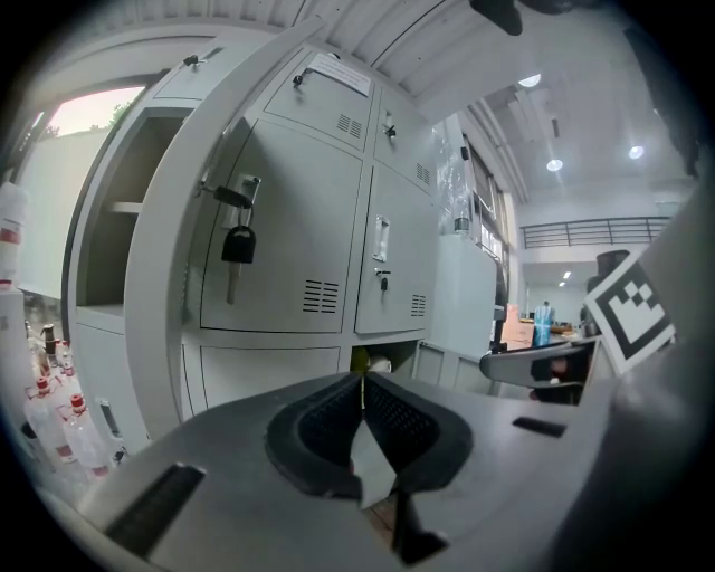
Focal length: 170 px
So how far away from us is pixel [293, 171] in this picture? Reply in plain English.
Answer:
Looks like 11.0 in.
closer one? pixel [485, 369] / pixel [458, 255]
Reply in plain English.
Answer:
Pixel [485, 369] is nearer.
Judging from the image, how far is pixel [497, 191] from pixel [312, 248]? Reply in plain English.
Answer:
My estimate is 237.7 in.
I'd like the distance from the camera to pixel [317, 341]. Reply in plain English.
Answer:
12.5 in.
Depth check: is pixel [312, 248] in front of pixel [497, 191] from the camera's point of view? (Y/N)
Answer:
Y
